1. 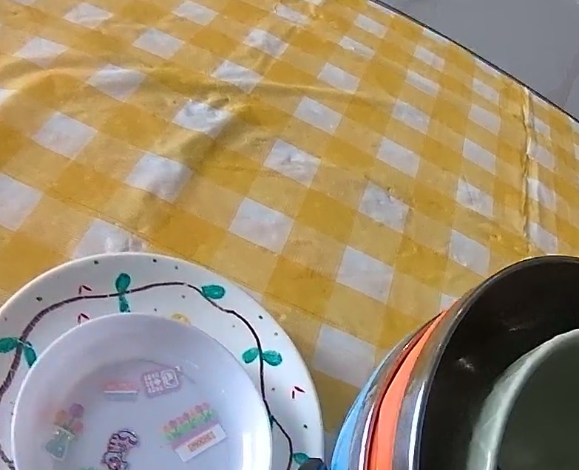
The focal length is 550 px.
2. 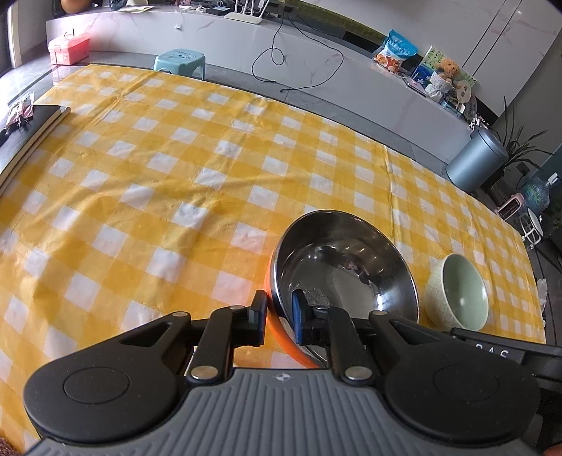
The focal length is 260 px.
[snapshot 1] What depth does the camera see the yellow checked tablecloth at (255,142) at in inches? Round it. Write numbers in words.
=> fourteen inches
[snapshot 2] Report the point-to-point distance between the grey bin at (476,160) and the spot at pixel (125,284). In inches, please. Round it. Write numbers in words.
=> sixty-eight inches
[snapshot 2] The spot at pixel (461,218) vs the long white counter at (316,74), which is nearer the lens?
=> the spot at pixel (461,218)
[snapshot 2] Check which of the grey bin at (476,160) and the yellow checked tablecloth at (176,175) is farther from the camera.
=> the grey bin
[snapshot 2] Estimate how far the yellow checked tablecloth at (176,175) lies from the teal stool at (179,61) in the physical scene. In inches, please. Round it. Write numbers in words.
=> forty inches
